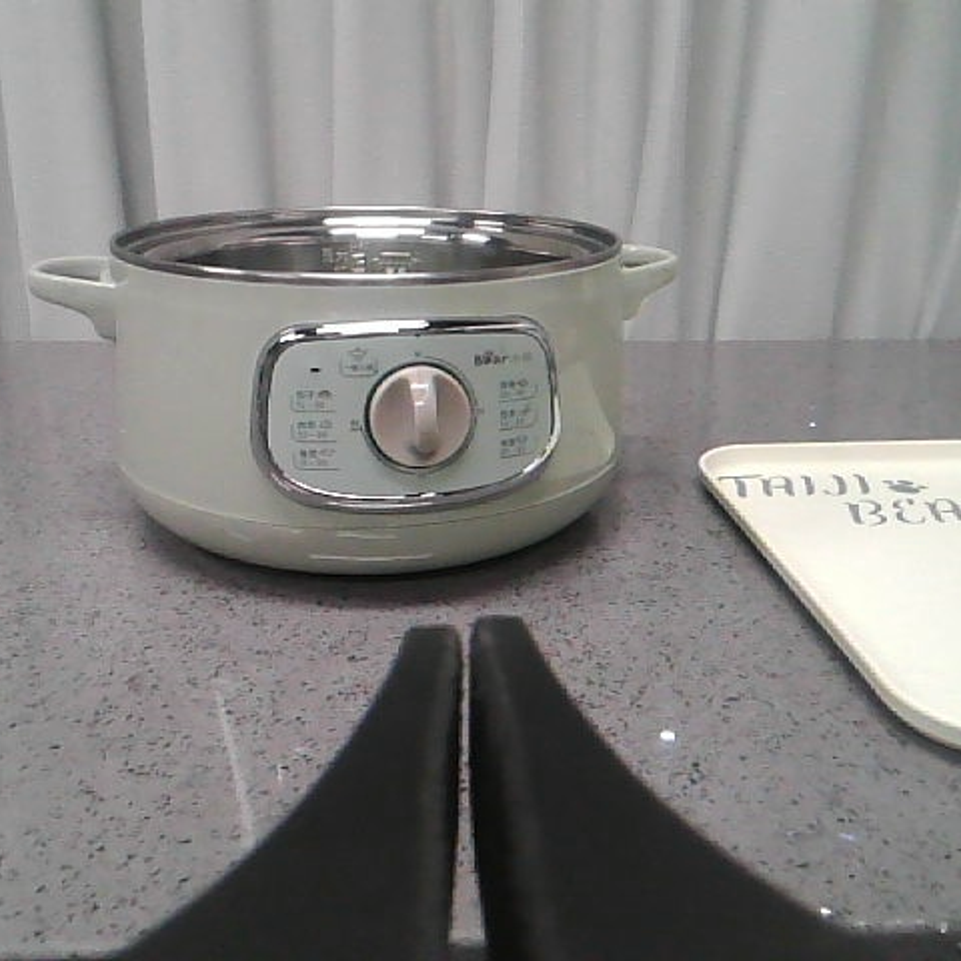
[request] How much more forward travel do the fingers need to be level with the cream-white tray? A rough figure will do. Tell me briefly.
[reply] Estimated 285 mm.
[request] You're trying to reach the pot. Move left or right? Tell me briefly.
[reply] Going by the photo, left.
[request] What's the approach-axis offset to the pot from the fingertips? A rough figure will do. Tell me briefly.
[reply] 248 mm ahead.
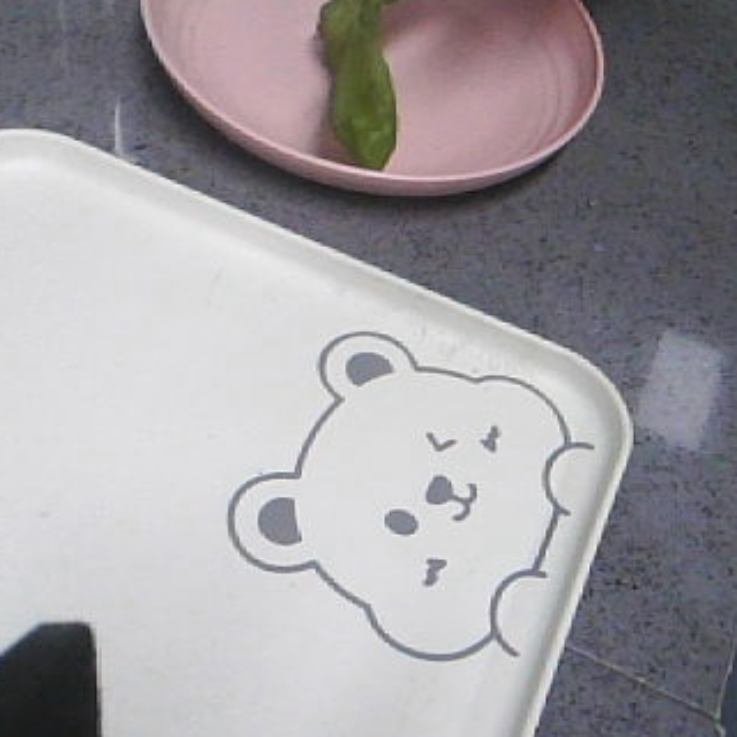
[request] How much more forward travel do the fingers need to be level with the pink plate? A rough figure will do. Tell me briefly.
[reply] Estimated 442 mm.
[request] You're trying to reach the pink plate. Move left or right? Tell me briefly.
[reply] Going by the photo, right.
